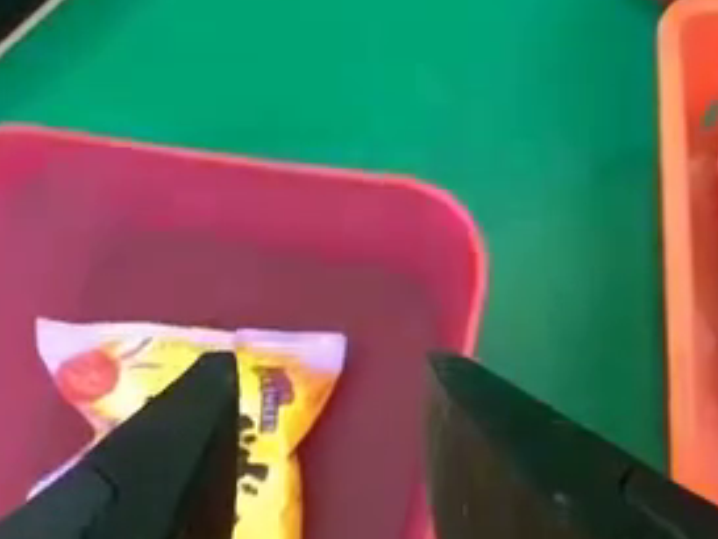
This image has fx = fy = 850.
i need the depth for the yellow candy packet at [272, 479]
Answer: 21.1cm
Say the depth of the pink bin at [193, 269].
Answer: 23.3cm
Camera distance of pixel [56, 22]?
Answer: 27.1cm
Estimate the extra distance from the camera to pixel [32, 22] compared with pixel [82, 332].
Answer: 6.1cm
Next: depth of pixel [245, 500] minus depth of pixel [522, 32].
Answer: -4.5cm
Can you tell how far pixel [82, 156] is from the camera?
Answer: 19.5cm
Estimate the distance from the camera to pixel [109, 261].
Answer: 22.8cm
